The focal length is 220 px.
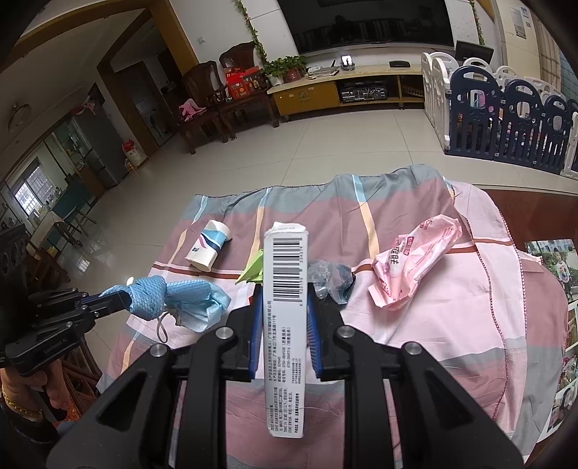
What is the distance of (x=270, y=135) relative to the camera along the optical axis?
1974mm

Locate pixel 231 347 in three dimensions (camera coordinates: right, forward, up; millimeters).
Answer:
(-20, 73, -41)

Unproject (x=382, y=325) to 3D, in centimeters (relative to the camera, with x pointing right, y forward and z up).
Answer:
(10.9, 22.1, -10.4)

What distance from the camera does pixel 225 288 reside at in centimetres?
34.2

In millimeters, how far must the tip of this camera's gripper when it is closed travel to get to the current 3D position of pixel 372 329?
157

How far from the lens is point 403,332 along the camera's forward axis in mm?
212

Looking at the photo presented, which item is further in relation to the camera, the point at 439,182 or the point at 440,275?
the point at 439,182

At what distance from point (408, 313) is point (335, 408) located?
0.138 metres

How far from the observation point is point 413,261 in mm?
216

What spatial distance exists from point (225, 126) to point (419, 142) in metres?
1.979

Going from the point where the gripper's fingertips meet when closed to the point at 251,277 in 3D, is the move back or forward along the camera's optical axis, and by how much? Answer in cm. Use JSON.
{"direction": "forward", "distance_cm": 13.8}

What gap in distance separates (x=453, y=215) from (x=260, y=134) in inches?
84.15

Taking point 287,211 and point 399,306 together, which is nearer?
point 399,306

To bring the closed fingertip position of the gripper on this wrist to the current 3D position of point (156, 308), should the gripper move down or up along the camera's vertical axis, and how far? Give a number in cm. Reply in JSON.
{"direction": "down", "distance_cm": 3.7}

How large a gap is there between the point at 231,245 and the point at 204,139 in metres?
2.807

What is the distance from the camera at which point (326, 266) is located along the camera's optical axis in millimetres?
254

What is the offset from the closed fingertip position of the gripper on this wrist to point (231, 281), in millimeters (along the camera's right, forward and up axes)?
(-91, 219, -40)

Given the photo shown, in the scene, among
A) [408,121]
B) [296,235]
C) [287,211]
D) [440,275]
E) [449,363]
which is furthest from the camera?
[408,121]

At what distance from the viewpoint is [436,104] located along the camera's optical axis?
1077mm

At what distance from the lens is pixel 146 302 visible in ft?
0.581

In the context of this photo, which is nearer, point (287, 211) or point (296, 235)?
point (296, 235)

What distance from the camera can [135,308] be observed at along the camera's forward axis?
16.5 cm

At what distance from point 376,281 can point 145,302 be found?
0.266 meters

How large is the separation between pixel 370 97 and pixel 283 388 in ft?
7.205

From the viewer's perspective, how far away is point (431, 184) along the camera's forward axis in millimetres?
313

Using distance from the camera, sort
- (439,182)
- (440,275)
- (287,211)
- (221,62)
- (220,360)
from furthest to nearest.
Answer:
(221,62) → (287,211) → (439,182) → (440,275) → (220,360)

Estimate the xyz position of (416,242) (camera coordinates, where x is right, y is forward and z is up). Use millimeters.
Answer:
(149, 224, -10)
